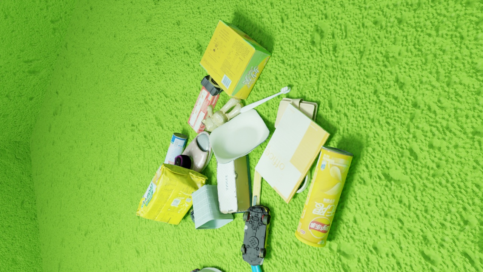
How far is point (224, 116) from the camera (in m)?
1.029
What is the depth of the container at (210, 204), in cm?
103.5
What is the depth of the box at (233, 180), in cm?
99.0
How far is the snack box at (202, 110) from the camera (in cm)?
116.4
